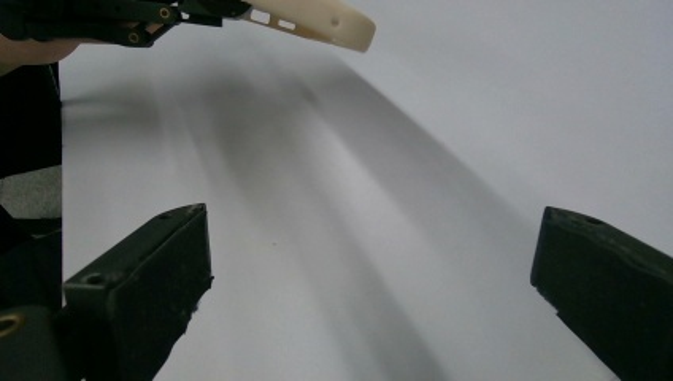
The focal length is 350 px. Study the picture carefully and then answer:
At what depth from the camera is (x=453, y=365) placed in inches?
6.04

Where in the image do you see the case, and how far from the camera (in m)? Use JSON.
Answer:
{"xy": [313, 23], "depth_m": 0.196}

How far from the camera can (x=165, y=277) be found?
0.227ft

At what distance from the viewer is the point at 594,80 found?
233 mm

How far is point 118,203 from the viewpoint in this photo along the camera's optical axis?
0.858ft

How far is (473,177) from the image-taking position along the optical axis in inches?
8.19

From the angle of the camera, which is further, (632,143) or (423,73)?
(423,73)

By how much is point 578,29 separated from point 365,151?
19.7cm

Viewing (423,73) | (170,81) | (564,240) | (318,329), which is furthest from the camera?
(170,81)

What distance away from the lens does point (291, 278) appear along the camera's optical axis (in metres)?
0.195

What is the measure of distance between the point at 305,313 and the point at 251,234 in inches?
2.54

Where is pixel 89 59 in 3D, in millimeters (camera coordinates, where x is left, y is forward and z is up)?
(300, 416, 159)

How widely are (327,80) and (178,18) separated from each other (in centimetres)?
13.1

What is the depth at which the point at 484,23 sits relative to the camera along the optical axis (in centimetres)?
29.6

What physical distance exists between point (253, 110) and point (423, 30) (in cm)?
16.7

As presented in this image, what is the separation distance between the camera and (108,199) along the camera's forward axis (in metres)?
0.267

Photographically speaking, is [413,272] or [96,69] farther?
[96,69]

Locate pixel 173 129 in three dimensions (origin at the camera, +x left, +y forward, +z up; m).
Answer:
(0.142, 0.302, 0.053)
